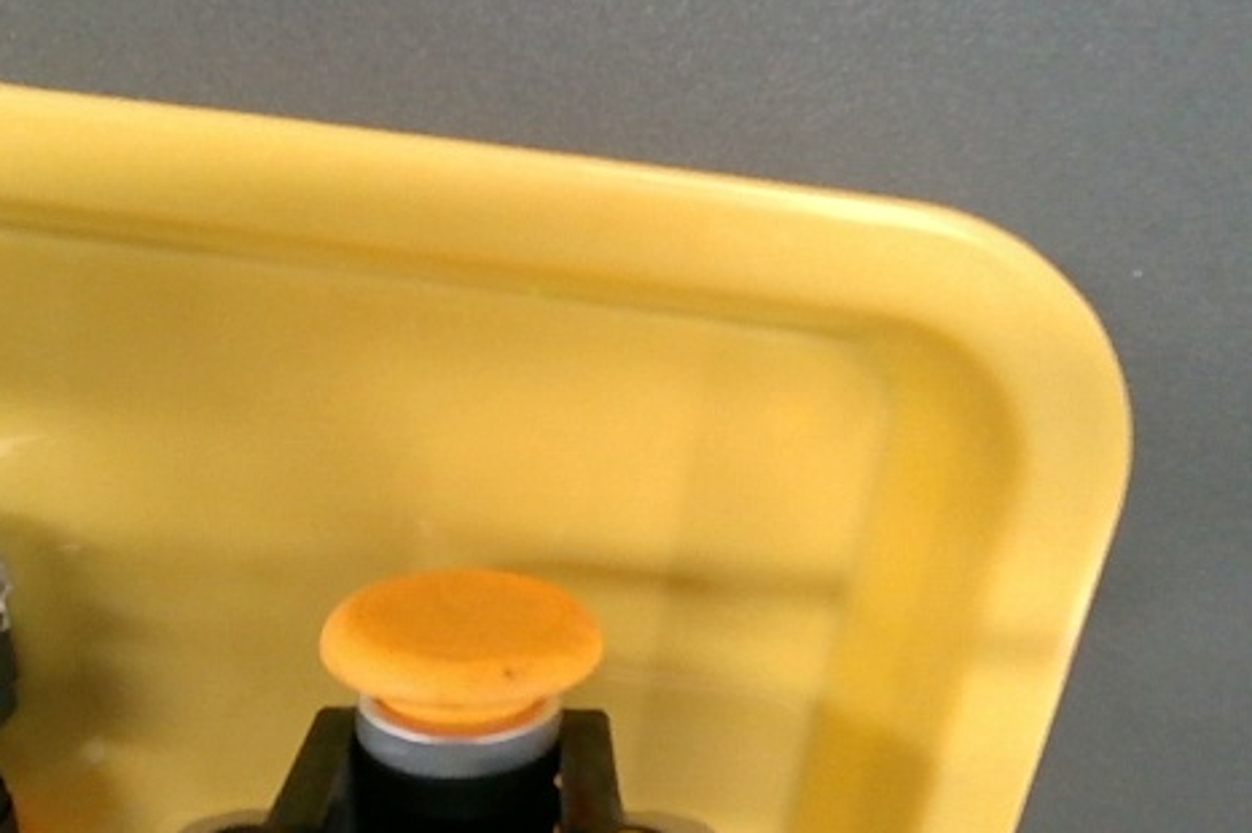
- Give your best guess for how wide the yellow-orange cap located at (460,646) is.
A) 4 centimetres
B) 2 centimetres
- A
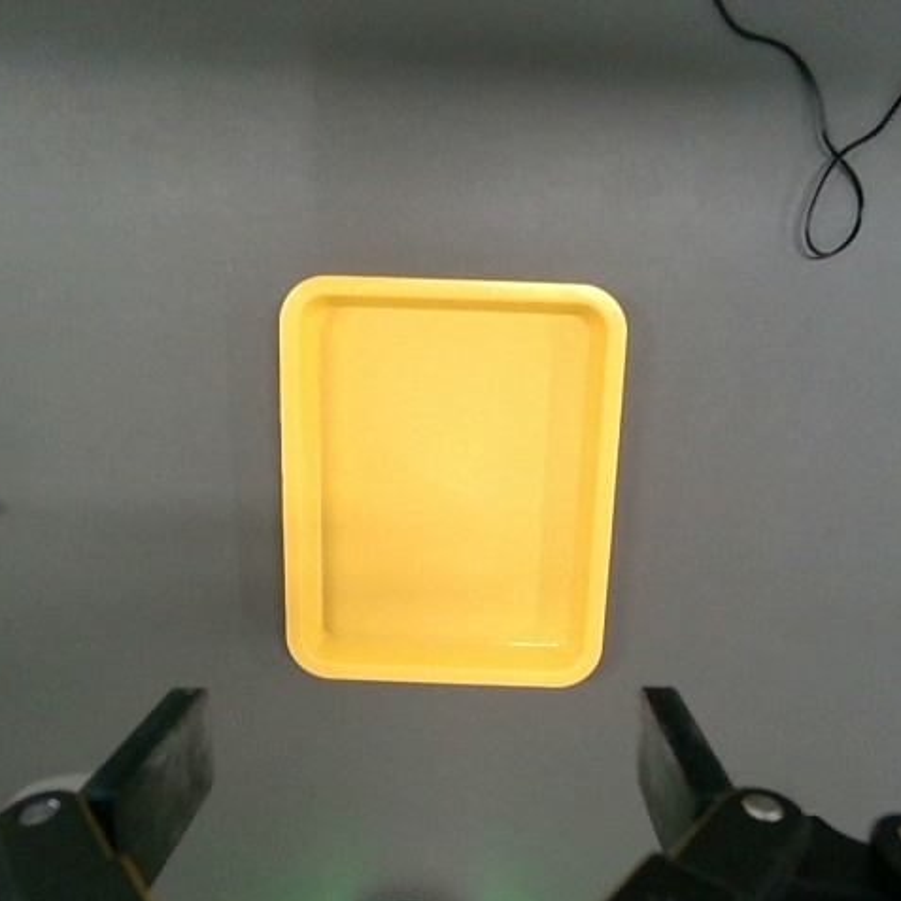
- Give your best guess for how wide the yellow tray located at (454,482) is.
A) 27 centimetres
B) 50 centimetres
- A
